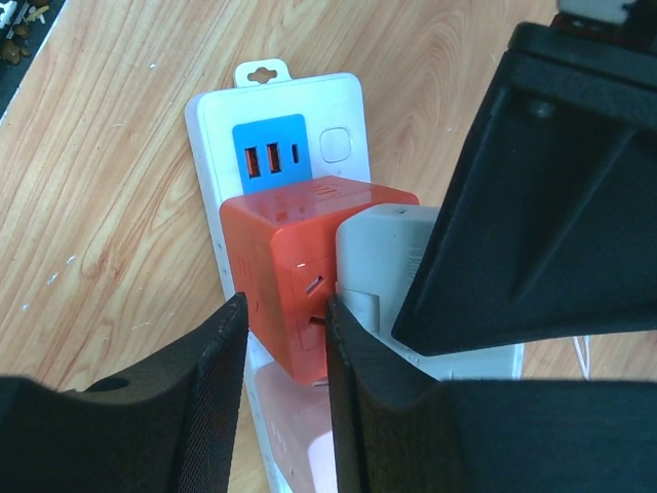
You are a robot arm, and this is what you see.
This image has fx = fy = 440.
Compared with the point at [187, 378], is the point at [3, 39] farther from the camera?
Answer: yes
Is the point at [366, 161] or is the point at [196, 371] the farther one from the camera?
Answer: the point at [366, 161]
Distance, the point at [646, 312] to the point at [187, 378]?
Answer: 90 mm
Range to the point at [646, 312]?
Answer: 92 mm
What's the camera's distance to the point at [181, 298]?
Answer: 217 mm
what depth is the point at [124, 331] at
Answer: 207 mm
